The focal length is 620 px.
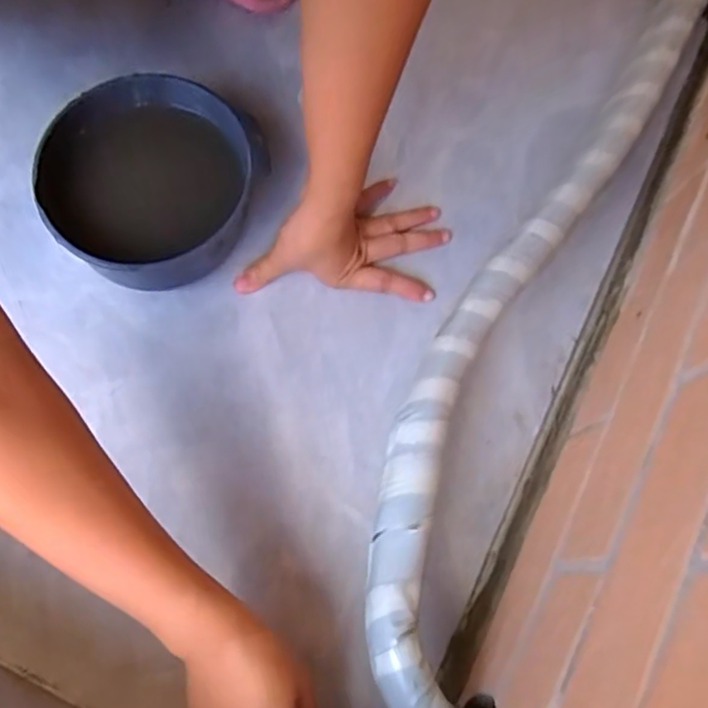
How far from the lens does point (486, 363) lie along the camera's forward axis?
1.695 feet

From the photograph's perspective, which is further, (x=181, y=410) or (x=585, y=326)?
(x=585, y=326)

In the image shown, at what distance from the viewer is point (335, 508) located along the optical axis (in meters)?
0.468

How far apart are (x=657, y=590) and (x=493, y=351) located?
11.03 inches

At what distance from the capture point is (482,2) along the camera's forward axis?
645 millimetres

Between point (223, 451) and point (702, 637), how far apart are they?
1.097 ft

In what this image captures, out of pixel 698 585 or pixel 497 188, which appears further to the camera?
pixel 497 188

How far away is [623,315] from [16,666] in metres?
0.511

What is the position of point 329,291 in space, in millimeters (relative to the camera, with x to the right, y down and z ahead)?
(-22, -49, 526)

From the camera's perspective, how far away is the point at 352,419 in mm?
494

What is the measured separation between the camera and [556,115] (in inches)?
24.41

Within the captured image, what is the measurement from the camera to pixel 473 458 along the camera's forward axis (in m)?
0.493

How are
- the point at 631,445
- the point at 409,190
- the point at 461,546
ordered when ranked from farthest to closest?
the point at 409,190 > the point at 461,546 > the point at 631,445

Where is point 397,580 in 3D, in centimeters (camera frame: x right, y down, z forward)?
(2.6, 13.7, 36.4)

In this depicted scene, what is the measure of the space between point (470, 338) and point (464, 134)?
0.235m

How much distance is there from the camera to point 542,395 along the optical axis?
20.53 inches

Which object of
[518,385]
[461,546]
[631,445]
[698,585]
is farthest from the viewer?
[518,385]

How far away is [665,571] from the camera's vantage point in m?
0.262

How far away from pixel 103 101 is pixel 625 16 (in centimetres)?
47.3

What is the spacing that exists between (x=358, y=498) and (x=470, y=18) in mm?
455

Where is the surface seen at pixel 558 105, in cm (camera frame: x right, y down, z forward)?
(17.7, -21.5, 62.4)

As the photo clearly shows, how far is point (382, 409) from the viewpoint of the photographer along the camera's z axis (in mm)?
501

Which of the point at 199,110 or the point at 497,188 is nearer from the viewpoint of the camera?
the point at 199,110
